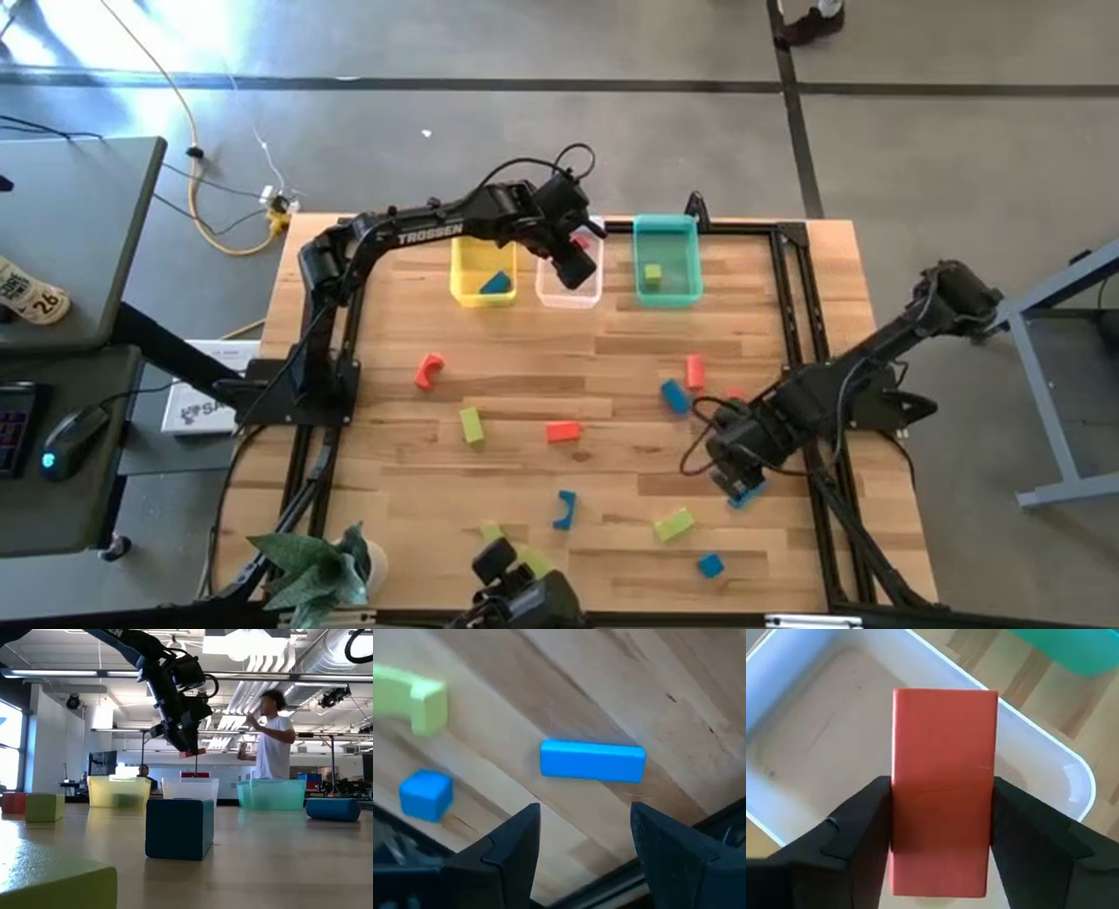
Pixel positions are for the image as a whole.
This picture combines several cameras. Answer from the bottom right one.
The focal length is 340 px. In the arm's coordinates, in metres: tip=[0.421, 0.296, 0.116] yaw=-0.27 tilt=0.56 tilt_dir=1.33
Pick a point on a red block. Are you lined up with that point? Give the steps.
Red block: at (943, 789)
Going straight down, the gripper lands at: (943, 794)
Gap right in the picture ≈ -0.001 m
Gap up in the picture ≈ 0.001 m
Picture right, in the arm's axes = (cos(yaw), sin(yaw)) = (cos(-0.27), sin(-0.27)) = (0.964, -0.267)
Picture up, in the arm's axes = (-sin(yaw), cos(yaw)) = (0.267, 0.964)
Move = gap right · picture right + gap up · picture up = -0.001 · (0.964, -0.267) + 0.001 · (0.267, 0.964) = (-0.001, 0.001) m
Target = tip + move = (0.421, 0.296) + (-0.001, 0.001) = (0.420, 0.297) m
Distance to move = √((-0.001)² + 0.001²) = 0.001 m
Lined up (within 0.02 m)? 0.001 < 0.02, so yes
